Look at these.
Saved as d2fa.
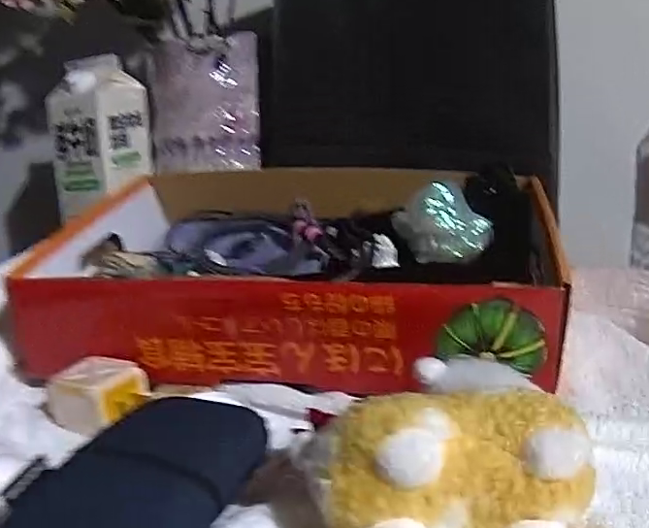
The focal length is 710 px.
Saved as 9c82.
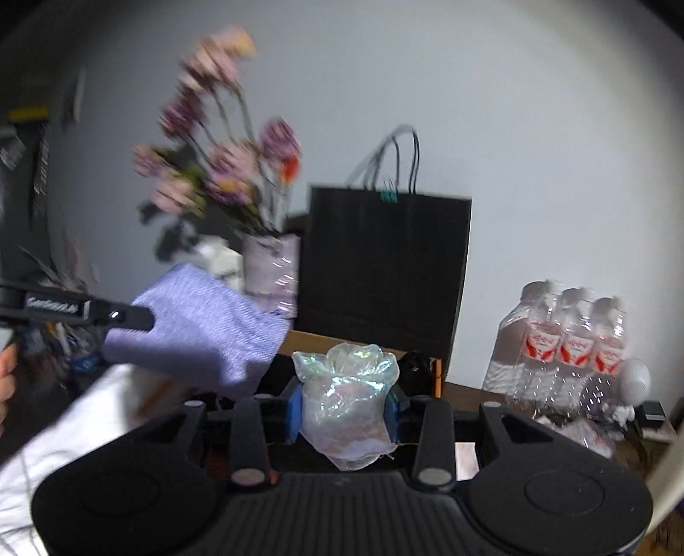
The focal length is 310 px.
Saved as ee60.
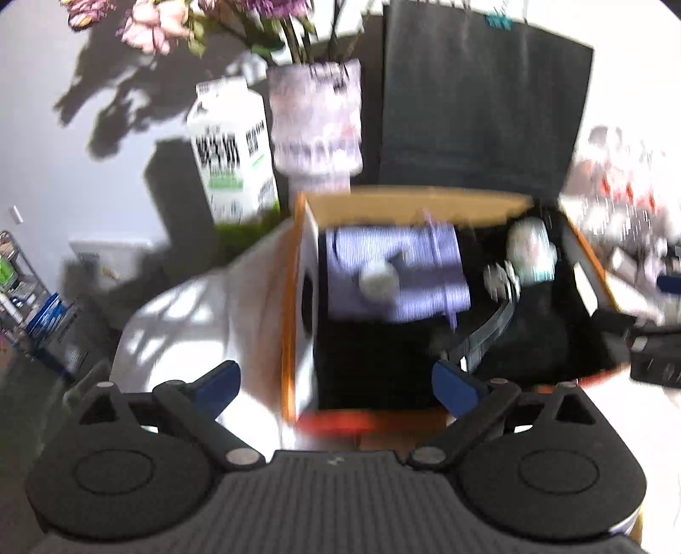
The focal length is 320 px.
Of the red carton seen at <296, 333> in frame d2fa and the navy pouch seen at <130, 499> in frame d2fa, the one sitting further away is the red carton.
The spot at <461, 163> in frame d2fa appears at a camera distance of 60.3 centimetres.
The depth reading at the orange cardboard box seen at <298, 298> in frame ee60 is 25.5 centimetres.
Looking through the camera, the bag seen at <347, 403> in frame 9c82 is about 12.5 centimetres away.
